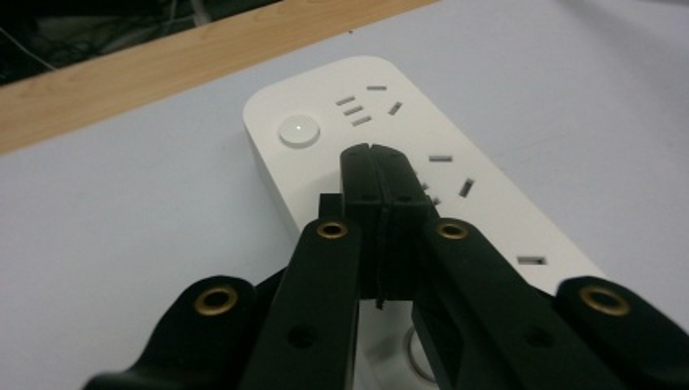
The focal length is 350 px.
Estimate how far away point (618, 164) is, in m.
0.16
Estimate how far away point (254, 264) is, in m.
0.14
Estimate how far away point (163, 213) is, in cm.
15.2
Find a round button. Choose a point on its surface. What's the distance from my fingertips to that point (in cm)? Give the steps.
Where the fingertips would meet: at (376, 201), depth ≈ 11.2 cm
Round button: at (299, 130), depth ≈ 13.1 cm
Ahead = object depth - fingertip depth = 13.1 - 11.2 = 1.9 cm
Right of the fingertips ≈ -2.7 cm
Down from the fingertips ≈ -2.6 cm
Total distance = √(ahead² + right² + down²) = √(1.9² + (-2.7)² + (-2.6)²) = 4.2 cm
